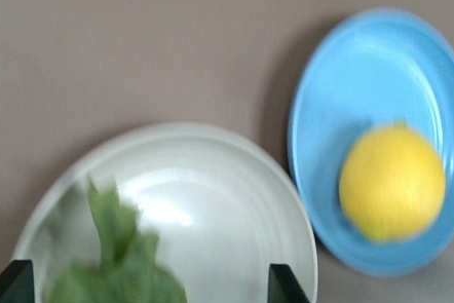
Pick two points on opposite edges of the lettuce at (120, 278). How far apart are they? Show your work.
Actual size ~ 5.5 cm
Endpoints: (55, 278), (177, 278)
Size in pixels = 177 - 55 = 122 px
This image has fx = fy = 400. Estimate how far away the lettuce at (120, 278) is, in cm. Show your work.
Distance from the camera = focal length * actual size / size in pixels = 400 * 5.5 / 122 = 18.0 cm
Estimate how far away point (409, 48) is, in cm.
31.3
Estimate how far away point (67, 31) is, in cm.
23.1
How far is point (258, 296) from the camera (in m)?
0.261
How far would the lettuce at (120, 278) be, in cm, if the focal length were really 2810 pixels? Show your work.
Distance from the camera = focal length * actual size / size in pixels = 2810 * 5.5 / 122 = 126.7 cm
